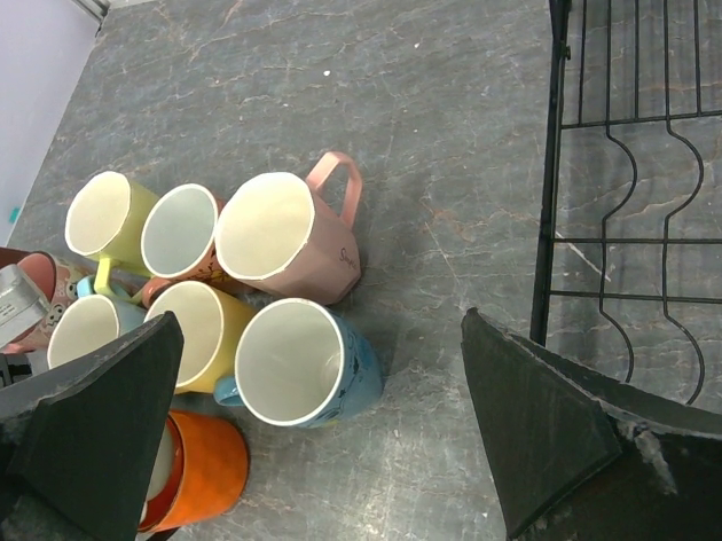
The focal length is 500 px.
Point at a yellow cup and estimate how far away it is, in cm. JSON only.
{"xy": [114, 203], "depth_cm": 44.3}
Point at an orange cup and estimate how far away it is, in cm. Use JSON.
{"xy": [211, 460], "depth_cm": 37.7}
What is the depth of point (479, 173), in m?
0.407
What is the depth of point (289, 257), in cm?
35.8
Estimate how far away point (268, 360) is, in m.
0.343
